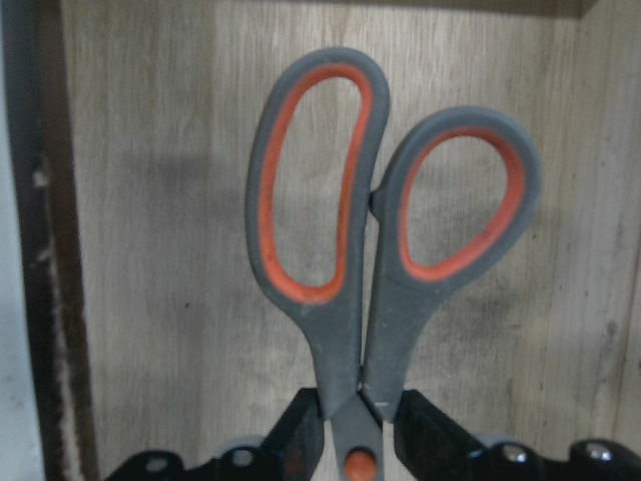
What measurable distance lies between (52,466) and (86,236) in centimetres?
9.9

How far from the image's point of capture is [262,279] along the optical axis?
13.2cm

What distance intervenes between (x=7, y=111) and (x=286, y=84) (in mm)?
67

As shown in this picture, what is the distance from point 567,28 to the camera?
7.57 inches

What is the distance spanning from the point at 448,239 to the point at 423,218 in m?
0.015

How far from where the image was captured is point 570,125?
0.199 m

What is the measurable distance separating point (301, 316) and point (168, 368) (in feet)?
0.329

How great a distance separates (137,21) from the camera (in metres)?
0.181

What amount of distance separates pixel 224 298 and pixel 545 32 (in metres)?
0.175

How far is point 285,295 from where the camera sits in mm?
132

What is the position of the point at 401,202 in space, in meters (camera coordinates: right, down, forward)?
(0.021, -0.011, 0.124)

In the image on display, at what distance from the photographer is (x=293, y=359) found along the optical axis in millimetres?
207

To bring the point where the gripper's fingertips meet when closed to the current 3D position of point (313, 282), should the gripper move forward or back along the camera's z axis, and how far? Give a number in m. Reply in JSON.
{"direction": "forward", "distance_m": 0.041}

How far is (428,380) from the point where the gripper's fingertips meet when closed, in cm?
6.5

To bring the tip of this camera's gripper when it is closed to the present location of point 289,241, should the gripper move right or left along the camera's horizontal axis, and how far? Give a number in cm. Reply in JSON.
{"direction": "left", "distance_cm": 2.6}

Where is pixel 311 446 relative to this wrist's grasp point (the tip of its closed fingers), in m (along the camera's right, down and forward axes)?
(-0.015, 0.001, -0.027)

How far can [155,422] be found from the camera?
208 mm

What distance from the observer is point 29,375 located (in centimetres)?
11.3

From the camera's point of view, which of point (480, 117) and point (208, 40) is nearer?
point (480, 117)

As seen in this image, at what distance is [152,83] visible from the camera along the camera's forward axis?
0.184 metres

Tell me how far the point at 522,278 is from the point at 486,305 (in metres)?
0.020

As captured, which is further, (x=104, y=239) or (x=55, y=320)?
(x=104, y=239)

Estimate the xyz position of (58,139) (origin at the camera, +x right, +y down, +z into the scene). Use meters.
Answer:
(-0.065, -0.025, 0.115)

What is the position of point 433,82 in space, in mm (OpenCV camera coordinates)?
(46, -66, 192)

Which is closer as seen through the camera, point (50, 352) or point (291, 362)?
point (50, 352)
